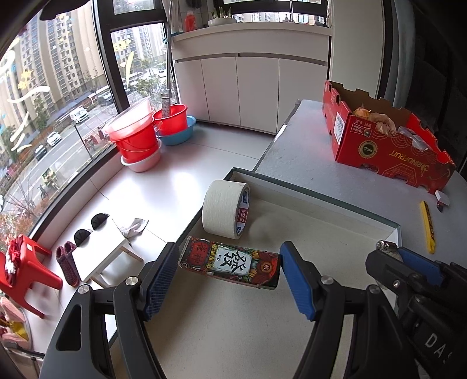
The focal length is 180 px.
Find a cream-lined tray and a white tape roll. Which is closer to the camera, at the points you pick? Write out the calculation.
Cream-lined tray: pixel (213, 328), depth ≈ 11.9 cm
White tape roll: pixel (226, 204), depth ≈ 14.2 cm
Depths: 11.9 < 14.2
Closer: cream-lined tray
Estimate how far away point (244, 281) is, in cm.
10.1
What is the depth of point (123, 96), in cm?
98.3
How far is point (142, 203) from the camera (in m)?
0.958
